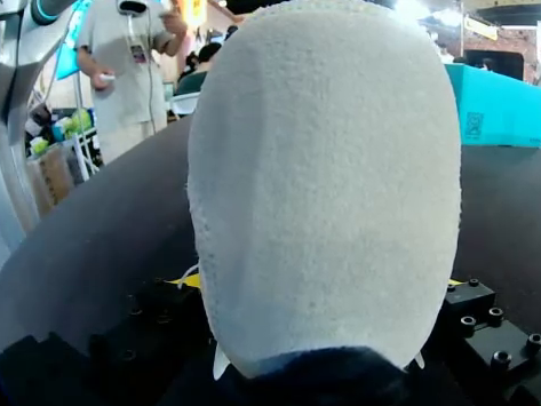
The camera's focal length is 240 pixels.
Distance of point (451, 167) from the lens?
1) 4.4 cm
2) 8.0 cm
1)
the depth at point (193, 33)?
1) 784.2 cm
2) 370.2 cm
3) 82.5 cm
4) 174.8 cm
2)
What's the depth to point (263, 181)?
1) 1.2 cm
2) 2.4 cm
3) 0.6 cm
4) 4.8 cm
4)
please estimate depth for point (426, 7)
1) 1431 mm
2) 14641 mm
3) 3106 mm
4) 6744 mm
3)
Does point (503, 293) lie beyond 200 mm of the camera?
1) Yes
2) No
2)
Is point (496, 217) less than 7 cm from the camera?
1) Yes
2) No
2)
